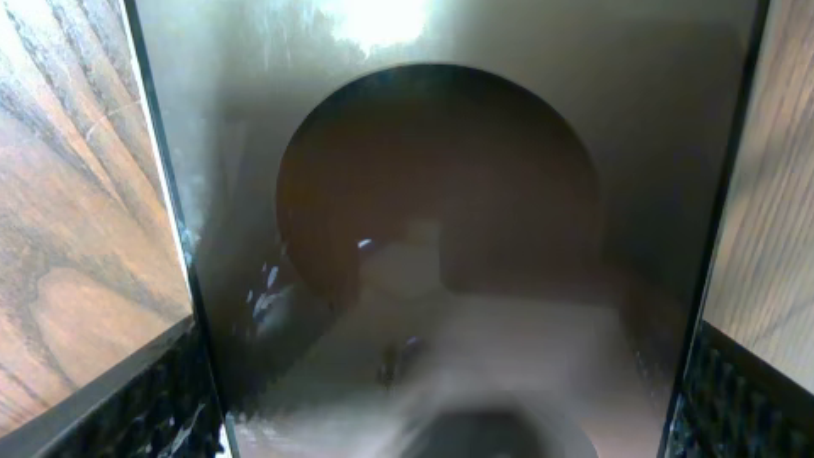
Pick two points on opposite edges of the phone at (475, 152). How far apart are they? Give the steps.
Real span ≈ 8.3 cm
Opposite edges: (158, 152), (733, 152)
Span in pixels = 733 - 158 = 575 px
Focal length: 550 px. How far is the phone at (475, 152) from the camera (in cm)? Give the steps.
Depth = focal length × real span / span in pixels = 550 × 8.3 / 575 = 7.9 cm
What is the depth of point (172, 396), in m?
0.075
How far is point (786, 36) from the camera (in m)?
0.210
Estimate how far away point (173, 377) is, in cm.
7.6
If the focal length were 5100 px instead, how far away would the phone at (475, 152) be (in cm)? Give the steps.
Depth = focal length × real span / span in pixels = 5100 × 8.3 / 575 = 73.6 cm
